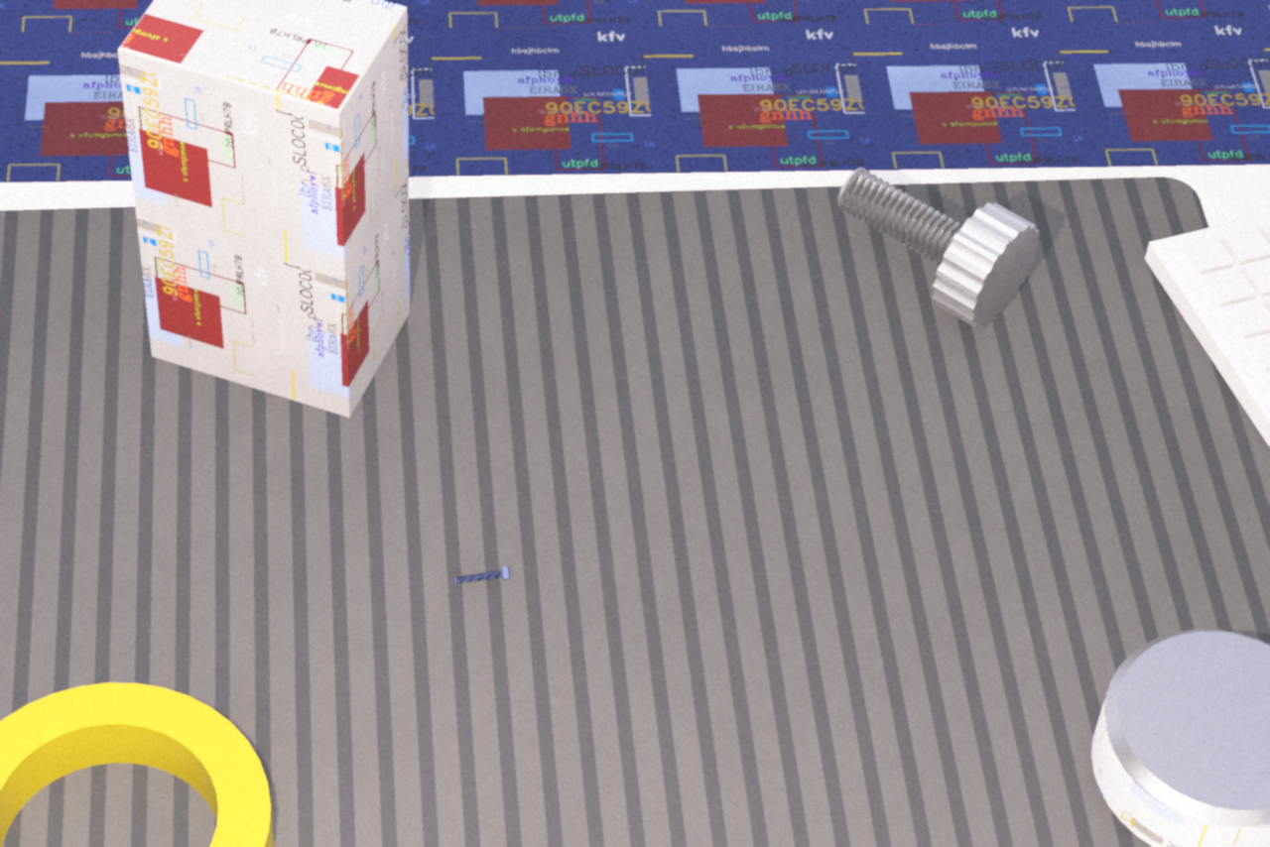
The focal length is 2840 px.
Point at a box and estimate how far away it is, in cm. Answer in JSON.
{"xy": [272, 188], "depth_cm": 103.7}
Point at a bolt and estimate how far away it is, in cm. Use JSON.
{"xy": [483, 576], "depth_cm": 106.7}
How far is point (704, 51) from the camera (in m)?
2.397
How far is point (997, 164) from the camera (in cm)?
232.5
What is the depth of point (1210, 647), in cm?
102.4
